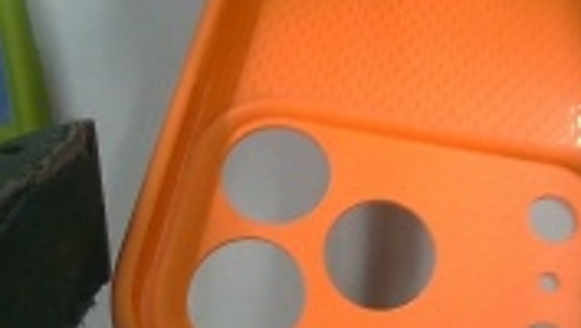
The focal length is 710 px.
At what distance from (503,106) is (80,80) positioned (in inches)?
4.95

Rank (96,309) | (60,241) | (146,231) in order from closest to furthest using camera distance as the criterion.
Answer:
(60,241)
(146,231)
(96,309)

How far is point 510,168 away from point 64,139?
0.068m

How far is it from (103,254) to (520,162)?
0.065m

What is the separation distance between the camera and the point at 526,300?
0.106m

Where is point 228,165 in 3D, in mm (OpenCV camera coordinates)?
(-10, 0, 116)

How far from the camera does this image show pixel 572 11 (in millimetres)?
124

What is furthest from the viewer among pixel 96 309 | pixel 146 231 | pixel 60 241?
pixel 96 309

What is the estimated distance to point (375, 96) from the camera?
0.119 metres

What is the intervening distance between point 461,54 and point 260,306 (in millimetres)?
86

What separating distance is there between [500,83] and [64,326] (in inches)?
3.04

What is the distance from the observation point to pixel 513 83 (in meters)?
0.119

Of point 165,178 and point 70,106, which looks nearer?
point 165,178

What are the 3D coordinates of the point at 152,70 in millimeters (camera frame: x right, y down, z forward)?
(-37, -26, 201)

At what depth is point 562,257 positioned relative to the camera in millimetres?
108

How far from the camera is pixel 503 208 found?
0.111m

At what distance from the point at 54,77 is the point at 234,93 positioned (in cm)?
9.9

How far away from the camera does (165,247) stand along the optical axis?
0.109 metres

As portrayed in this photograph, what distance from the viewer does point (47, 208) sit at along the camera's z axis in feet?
0.258

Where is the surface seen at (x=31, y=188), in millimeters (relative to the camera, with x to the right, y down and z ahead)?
(-26, 2, 76)

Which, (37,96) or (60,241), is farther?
(37,96)

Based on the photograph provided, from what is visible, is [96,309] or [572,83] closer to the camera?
[572,83]

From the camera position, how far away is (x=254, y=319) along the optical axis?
177mm
